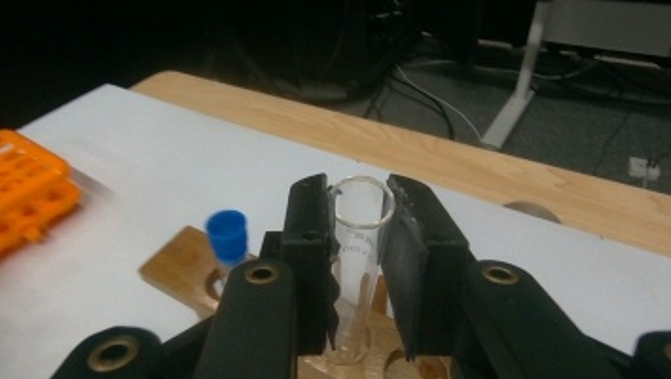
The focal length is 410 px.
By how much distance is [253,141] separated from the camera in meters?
0.430

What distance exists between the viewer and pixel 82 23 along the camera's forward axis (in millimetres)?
1110

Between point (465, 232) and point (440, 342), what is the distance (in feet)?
0.828

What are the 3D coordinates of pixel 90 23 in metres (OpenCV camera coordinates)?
(-0.701, -0.474, 1.135)

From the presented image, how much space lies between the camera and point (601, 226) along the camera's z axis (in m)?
0.339

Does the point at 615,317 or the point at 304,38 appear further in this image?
the point at 304,38

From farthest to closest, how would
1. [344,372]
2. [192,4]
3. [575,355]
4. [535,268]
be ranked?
[192,4] > [535,268] > [344,372] > [575,355]

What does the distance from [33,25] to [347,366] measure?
1226 mm

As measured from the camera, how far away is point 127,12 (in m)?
1.246

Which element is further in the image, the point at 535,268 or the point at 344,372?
the point at 535,268

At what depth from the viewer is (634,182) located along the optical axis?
125.7cm

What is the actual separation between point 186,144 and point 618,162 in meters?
1.381

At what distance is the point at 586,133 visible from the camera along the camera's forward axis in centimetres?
145.2

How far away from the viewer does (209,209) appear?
1.158 feet

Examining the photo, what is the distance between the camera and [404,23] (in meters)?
1.892

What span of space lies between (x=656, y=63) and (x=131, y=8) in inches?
78.99

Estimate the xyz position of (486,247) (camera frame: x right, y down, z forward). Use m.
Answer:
(0.109, 0.042, 0.305)
